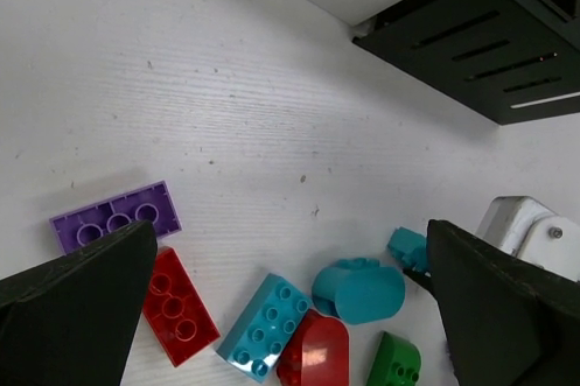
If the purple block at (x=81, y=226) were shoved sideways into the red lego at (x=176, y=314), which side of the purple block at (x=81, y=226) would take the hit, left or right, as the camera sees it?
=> right
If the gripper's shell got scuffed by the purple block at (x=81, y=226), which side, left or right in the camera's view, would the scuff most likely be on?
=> left
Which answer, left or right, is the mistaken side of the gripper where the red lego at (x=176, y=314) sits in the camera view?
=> right
